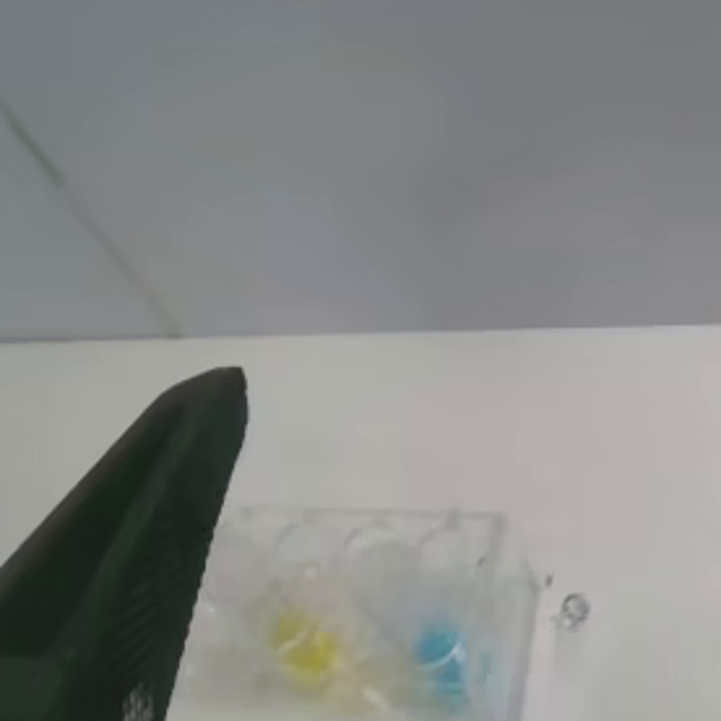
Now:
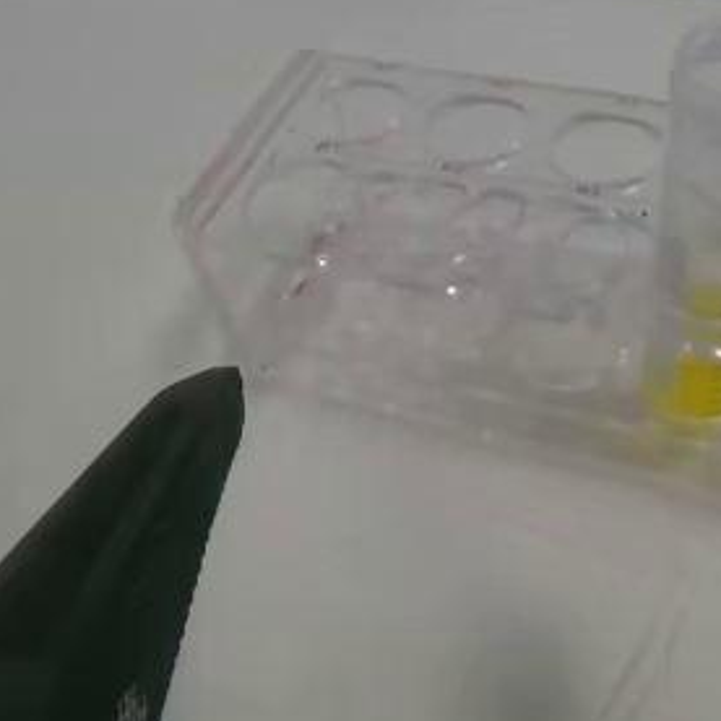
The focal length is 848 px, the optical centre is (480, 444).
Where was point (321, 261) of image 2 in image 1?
hidden
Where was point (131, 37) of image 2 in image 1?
[23, 442]
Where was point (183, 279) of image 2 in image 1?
hidden
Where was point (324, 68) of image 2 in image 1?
hidden
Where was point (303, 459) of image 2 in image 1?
out of view
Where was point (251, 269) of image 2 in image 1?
hidden
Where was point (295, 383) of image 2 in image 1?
hidden
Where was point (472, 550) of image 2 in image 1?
out of view
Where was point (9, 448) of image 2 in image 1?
out of view
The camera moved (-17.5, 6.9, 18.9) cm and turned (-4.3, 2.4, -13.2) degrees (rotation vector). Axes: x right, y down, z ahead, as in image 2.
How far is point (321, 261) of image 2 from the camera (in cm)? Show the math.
Same point in image 1: hidden, so can't triangulate
Depth ≈ 30.5 cm
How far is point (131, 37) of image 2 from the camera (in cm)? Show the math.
Same point in image 1: (23, 442)
Lens distortion: small
Corrected for the turn = (23, 442) rotated by (4.3, -2.4, 13.2) degrees = (-7, 266)
Shift in y = 266 - 37 = 229 px
Pixels from centre = 266 - 444 = -178 px
Depth = (focal length · move down - pixels from centre · move ahead) / shift = (848 · 6.9 - (-178) · 18.9) / 229 = (5851.2 - (-3364.2)) / 229 = 9215.4 / 229 = 40.2 cm
